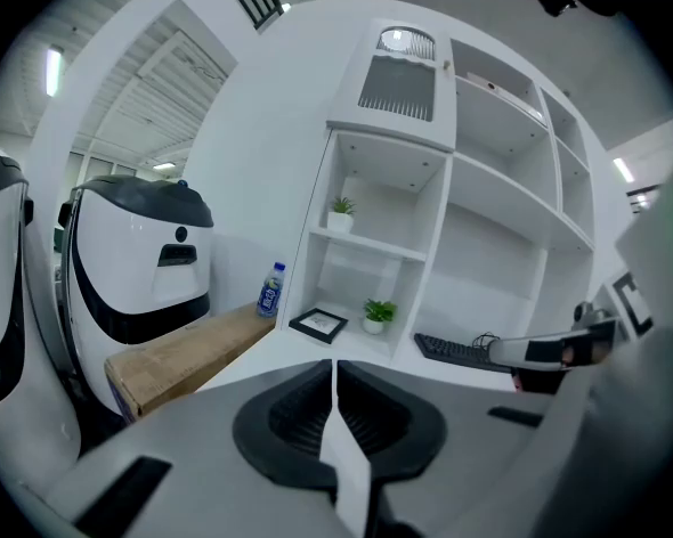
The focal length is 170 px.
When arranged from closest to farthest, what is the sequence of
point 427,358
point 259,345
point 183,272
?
point 259,345 → point 427,358 → point 183,272

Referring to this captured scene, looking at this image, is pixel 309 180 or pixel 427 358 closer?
pixel 309 180

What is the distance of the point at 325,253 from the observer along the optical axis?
57.4 cm

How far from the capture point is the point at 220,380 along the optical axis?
0.188 meters

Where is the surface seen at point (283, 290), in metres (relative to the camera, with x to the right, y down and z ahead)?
(-0.121, 0.048, 0.381)

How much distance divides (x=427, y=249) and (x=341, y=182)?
1.110 feet

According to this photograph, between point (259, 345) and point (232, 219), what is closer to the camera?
point (259, 345)

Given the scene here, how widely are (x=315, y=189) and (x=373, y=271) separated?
32.2cm

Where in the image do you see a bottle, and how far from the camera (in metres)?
(269, 288), 0.583 metres

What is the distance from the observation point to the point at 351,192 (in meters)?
0.580

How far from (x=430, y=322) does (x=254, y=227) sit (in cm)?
84.5

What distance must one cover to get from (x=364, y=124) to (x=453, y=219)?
0.456 m

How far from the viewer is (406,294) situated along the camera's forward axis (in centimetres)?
40.0

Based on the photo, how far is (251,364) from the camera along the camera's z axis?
24.4 centimetres

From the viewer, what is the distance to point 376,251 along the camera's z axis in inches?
16.26

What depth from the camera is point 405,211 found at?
55.2cm

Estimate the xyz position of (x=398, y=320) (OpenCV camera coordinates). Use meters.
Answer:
(0.153, 0.127, 0.399)

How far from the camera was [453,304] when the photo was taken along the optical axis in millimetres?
564
